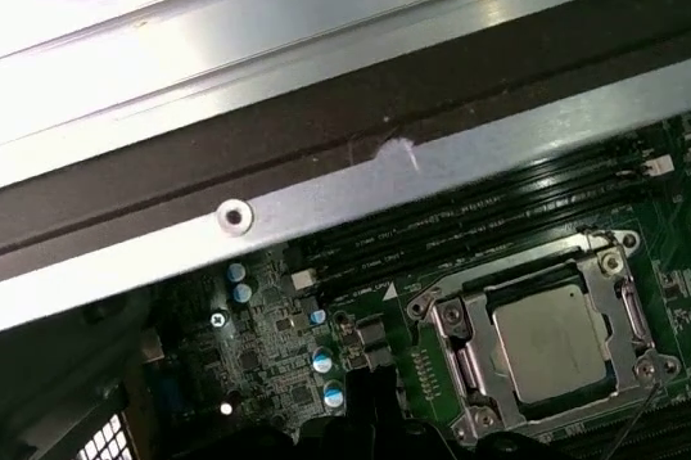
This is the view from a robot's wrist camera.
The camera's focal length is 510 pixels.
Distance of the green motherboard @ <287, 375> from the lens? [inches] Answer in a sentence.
The z-distance from the camera to the green motherboard @ <287, 375> is 8.5 in.
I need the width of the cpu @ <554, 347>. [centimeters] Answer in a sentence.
The cpu @ <554, 347> has a width of 3.8 cm.
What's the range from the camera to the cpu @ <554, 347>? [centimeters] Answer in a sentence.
The z-distance from the camera to the cpu @ <554, 347> is 20.7 cm.
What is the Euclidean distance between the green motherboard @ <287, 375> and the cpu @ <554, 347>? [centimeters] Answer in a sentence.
Taking depth into account, the green motherboard @ <287, 375> and the cpu @ <554, 347> are 11.1 cm apart.
